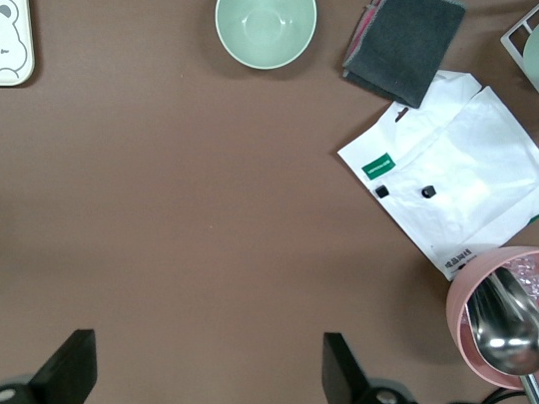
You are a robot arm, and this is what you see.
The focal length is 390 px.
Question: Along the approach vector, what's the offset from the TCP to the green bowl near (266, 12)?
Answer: 14.1 in

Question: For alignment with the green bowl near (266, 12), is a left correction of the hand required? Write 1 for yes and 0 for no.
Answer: 0

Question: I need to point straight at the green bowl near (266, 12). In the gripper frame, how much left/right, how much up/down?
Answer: 2.0 in to the right, 10.3 in up

